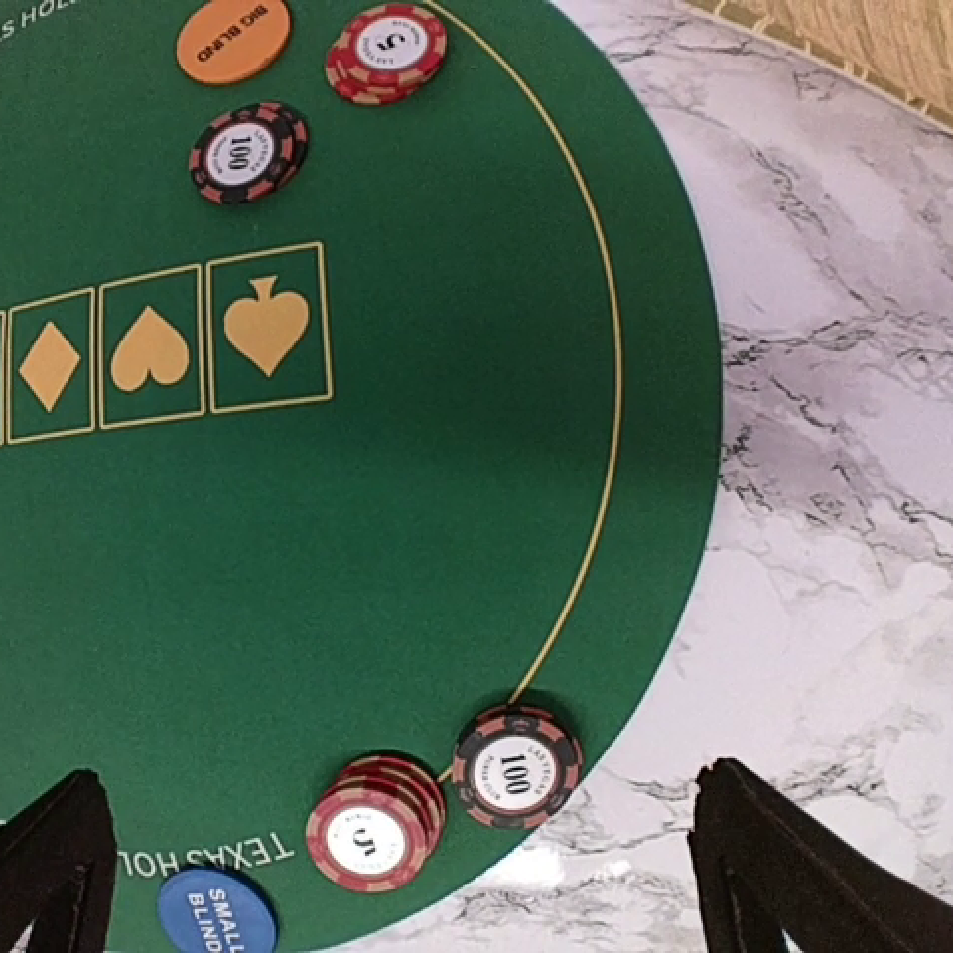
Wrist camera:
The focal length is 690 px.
After a vertical cut through the gripper's center, which piece, left or right, should I keep to get rid of the orange disc near [231, 38]? Right
Hooking the blue disc near [209, 912] and towing it rightward across the picture would take it which way, toward the centre or away from the centre? Toward the centre
